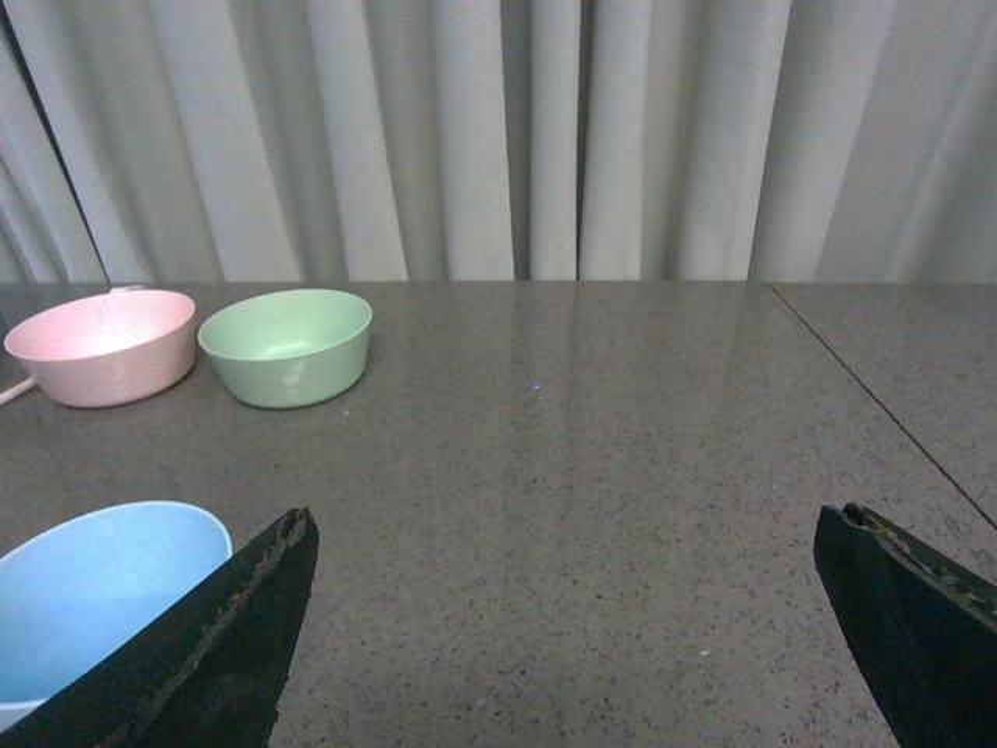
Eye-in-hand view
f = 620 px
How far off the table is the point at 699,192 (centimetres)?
It's 8.6 cm up.
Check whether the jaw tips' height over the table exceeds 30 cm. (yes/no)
No.
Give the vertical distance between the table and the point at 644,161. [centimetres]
Its height is 11.5 cm.
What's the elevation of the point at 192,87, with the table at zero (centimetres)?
Its height is 18.2 cm.
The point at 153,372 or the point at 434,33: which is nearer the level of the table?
The point at 153,372 is lower.
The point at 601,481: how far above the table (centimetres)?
It's 0.0 cm up.
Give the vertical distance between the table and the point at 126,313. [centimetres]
Its height is 3.1 cm.
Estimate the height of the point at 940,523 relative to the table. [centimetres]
Its height is 0.0 cm.
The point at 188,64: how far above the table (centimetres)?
It's 20.0 cm up.
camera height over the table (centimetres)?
It's 22.2 cm up.
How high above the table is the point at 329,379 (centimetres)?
It's 1.9 cm up.
